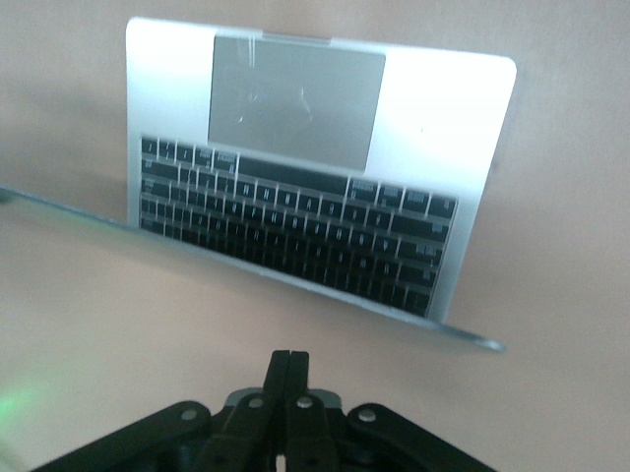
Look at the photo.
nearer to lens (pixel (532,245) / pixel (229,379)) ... pixel (532,245)
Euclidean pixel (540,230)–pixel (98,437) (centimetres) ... 54.0
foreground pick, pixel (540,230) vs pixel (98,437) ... pixel (540,230)
